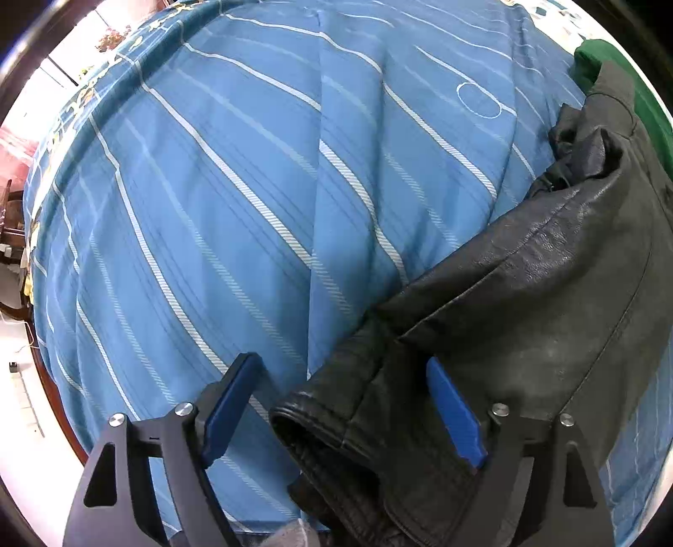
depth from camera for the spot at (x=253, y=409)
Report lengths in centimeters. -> 11.8 cm.
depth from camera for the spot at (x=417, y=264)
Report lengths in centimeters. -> 13.1 cm.
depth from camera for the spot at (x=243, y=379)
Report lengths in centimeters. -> 9.8 cm.
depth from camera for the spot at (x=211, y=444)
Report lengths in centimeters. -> 5.9 cm.
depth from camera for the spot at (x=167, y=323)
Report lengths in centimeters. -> 12.3 cm.
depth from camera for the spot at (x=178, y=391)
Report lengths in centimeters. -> 11.8 cm.
